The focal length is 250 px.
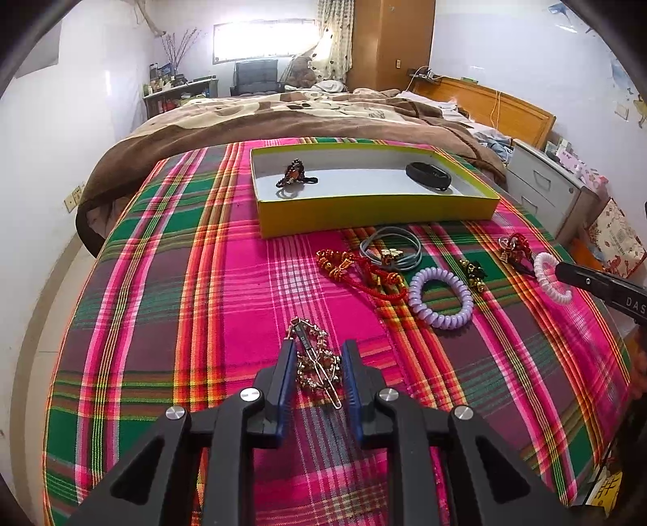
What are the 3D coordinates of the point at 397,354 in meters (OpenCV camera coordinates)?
(0.044, 0.041, 0.135)

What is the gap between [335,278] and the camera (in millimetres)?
169

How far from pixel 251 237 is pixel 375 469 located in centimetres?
18.4

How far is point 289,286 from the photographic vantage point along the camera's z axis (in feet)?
0.54

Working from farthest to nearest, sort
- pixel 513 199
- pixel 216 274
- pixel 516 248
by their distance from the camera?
pixel 513 199, pixel 516 248, pixel 216 274

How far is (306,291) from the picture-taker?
6.39 inches

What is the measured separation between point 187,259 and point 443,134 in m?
1.07

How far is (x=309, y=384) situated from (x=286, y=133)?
29.12 inches

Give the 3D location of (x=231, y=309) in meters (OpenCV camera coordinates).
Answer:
(-0.056, 0.017, 0.149)

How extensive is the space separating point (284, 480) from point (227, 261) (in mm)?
150

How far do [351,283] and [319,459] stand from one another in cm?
11.0

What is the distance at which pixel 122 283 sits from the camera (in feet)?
0.50

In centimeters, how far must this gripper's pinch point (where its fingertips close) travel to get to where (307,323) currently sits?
1.8

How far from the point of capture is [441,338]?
5.62 inches

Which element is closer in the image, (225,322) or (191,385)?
(191,385)

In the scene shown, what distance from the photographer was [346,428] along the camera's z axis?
10.6 cm

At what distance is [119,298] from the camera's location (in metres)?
0.14

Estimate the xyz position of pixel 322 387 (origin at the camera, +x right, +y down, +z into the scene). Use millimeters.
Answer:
(1, 53, 119)

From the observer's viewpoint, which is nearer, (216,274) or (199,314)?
(199,314)

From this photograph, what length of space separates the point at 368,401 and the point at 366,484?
0.06 metres

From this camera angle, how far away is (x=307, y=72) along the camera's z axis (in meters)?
1.95

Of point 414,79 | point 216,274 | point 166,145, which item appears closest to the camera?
point 216,274

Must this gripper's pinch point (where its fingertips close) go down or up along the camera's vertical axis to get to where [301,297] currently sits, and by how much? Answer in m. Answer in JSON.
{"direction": "up", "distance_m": 0.025}

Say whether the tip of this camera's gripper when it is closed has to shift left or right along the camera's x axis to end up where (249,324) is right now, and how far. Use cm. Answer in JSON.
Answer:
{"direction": "left", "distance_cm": 4.2}

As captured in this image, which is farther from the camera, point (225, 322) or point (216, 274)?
point (216, 274)

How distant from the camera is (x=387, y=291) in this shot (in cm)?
16.7

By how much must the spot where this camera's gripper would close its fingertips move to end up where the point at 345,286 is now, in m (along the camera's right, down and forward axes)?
(0.017, -0.032, 0.037)
